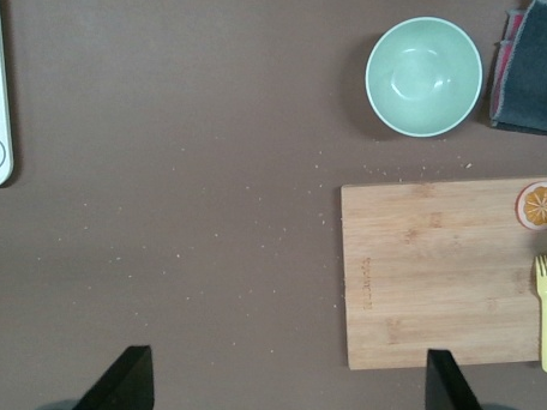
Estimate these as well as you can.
What's the horizontal offset of the wooden cutting board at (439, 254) from the tool tip in this view?
right by 15.2 centimetres

Does the TCP fall short of the wooden cutting board after 50 centimetres along its heading?
no

In gripper-forward terms, how far away is the green bowl at (424, 66) from the tips?
36.0 centimetres

Does the green bowl at (424, 66) lie left or right of the jaws?
right

